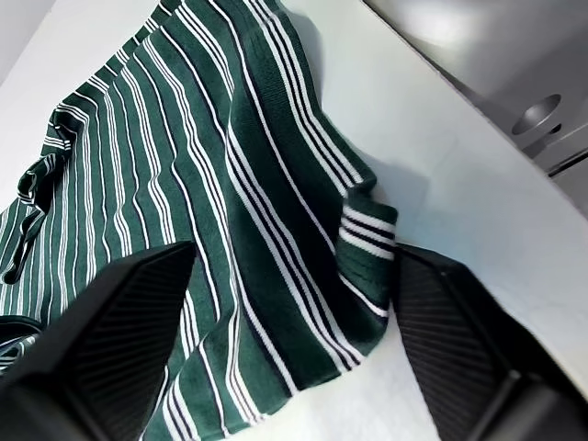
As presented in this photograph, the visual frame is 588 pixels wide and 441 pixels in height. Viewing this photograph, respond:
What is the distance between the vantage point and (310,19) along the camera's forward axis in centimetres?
16.2

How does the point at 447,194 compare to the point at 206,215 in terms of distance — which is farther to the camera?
the point at 206,215

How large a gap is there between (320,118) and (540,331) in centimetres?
10.8

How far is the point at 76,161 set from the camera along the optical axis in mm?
271

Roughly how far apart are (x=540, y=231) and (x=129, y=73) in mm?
309

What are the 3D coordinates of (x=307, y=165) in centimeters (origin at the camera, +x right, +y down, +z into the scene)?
(0.5, -2.9, 11.6)

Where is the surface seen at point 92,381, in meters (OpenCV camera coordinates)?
(-0.038, 0.028, 0.052)

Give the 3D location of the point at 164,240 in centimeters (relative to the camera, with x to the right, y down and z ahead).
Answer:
(-7.6, 0.3, 16.3)

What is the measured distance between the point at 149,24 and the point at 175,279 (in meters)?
0.256

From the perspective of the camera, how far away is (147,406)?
2.65 inches

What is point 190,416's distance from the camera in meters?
0.110

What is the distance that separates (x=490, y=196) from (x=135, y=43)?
30.0 cm

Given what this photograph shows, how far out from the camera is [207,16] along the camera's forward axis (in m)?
0.186

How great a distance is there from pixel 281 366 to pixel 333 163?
3.05 inches

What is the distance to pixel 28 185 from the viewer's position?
29.5cm

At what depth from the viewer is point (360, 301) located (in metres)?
0.088

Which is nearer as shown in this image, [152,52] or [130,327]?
[130,327]

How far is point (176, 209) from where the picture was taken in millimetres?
161

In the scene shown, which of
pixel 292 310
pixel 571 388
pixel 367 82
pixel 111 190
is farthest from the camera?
pixel 111 190

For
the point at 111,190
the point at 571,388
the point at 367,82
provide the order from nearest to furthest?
the point at 571,388 → the point at 367,82 → the point at 111,190

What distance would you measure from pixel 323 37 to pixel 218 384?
0.177m

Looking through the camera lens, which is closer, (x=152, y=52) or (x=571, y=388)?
(x=571, y=388)

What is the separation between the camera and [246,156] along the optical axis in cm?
12.0
